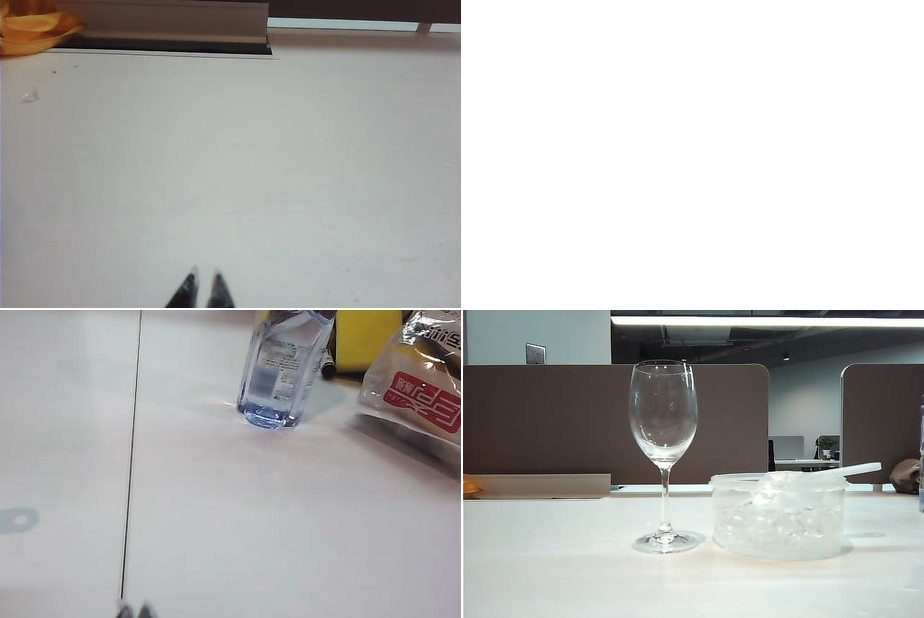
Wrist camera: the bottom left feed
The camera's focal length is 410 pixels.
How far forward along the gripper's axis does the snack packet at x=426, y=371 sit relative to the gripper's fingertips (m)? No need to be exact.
0.27m.
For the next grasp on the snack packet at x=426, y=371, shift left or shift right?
Right.
